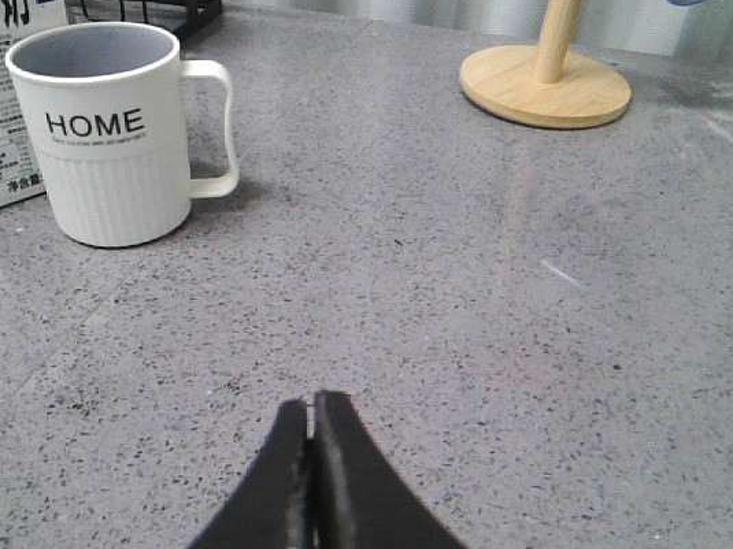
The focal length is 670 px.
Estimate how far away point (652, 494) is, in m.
0.242
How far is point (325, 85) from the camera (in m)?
0.538
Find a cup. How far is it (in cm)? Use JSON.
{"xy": [114, 134], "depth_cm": 31.4}
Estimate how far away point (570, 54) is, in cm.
54.2
